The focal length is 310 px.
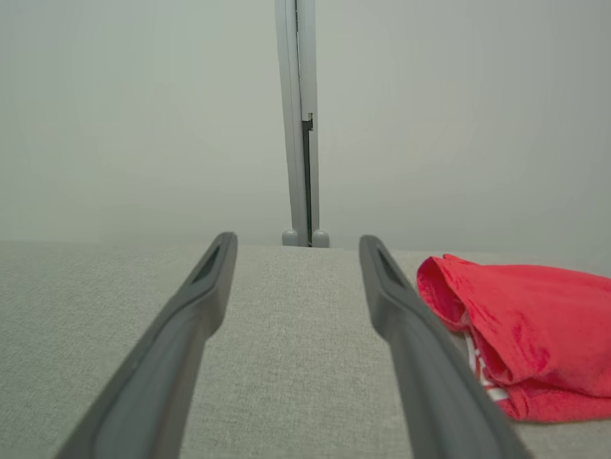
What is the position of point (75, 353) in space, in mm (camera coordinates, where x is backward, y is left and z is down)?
(-267, 204, 110)

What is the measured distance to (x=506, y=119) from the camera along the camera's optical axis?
56.0 centimetres

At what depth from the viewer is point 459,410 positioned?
0.188 ft

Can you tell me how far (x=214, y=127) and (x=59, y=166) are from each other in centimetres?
43.6

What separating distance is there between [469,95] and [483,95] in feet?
0.080

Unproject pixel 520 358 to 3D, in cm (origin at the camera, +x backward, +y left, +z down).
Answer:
(-20.9, -14.6, 8.8)

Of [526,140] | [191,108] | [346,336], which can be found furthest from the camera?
[191,108]

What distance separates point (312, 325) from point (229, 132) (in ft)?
1.626

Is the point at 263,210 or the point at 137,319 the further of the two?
the point at 263,210

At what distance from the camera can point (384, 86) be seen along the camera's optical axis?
569mm

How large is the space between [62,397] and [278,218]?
0.536 meters

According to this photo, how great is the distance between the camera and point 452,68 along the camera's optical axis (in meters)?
0.539

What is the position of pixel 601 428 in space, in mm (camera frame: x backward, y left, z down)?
(-199, -198, 133)

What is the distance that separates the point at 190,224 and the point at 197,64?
0.364 m

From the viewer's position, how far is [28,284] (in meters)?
0.370

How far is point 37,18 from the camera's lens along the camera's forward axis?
597mm

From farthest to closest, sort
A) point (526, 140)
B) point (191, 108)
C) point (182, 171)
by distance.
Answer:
point (182, 171), point (191, 108), point (526, 140)

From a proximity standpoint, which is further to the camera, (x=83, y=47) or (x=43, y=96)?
(x=43, y=96)

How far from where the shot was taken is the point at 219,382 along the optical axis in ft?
0.779

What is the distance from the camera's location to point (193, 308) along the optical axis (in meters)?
0.077

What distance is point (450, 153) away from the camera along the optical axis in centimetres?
60.4

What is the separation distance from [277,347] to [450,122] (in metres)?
0.525

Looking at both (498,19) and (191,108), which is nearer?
(498,19)
